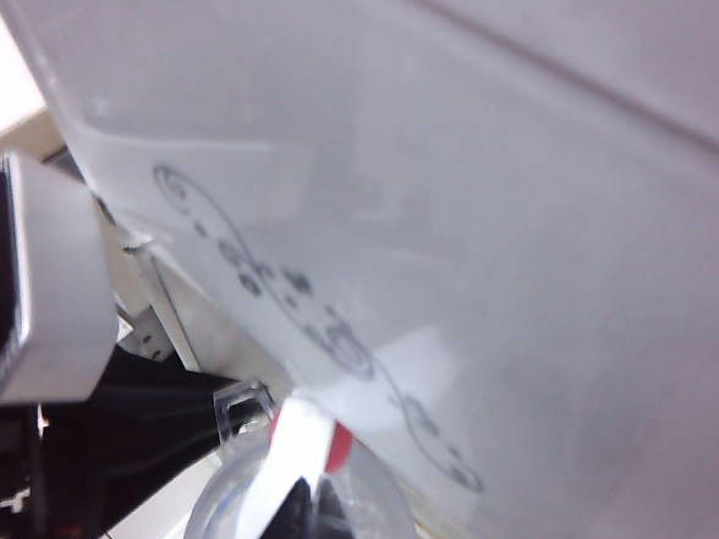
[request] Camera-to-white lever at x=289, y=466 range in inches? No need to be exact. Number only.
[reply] 5
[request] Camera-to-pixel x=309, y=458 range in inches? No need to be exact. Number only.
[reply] 5
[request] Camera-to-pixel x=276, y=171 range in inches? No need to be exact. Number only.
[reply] 3
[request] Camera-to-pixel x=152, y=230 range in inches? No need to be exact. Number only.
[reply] 5
